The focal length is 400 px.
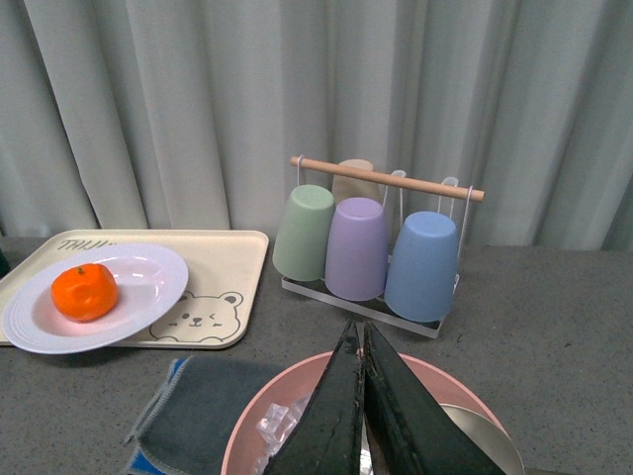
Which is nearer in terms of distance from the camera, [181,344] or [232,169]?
[181,344]

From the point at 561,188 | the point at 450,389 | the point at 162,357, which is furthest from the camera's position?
the point at 561,188

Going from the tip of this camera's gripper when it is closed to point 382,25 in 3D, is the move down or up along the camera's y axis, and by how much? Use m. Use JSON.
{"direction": "up", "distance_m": 0.311}

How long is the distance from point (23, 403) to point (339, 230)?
38.7 centimetres

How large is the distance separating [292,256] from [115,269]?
0.297 meters

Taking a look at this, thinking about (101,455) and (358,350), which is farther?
(101,455)

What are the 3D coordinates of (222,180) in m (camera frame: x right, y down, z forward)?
(-0.157, -0.102, 0.651)

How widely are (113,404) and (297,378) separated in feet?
0.737

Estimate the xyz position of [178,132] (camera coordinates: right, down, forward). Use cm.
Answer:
(-20.7, -16.5, 58.7)

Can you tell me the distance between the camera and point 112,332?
46.1cm

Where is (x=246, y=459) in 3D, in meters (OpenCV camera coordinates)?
(-0.051, 0.159, 0.286)

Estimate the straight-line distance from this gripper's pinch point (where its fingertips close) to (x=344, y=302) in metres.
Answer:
0.435

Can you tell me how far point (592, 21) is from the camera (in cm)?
49.9

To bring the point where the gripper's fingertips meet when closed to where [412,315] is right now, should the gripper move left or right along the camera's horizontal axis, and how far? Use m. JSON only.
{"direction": "right", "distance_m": 0.099}

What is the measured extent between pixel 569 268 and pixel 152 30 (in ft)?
2.291

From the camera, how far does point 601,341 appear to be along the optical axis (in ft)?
1.587

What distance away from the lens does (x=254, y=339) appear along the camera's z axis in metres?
0.494

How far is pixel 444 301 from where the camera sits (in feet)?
1.423

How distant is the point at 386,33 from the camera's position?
0.522 metres

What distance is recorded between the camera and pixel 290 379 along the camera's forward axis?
322 mm

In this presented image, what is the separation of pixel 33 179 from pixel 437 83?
668 mm

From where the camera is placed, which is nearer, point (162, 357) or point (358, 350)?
point (358, 350)

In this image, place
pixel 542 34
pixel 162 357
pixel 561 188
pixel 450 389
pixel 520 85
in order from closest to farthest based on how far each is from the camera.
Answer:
pixel 450 389 → pixel 162 357 → pixel 542 34 → pixel 520 85 → pixel 561 188

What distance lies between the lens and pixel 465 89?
0.560 metres

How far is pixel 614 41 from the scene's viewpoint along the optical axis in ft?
1.747

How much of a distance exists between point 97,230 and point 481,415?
0.688 m

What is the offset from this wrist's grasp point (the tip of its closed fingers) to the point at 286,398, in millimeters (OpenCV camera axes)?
(-33, 105, 221)
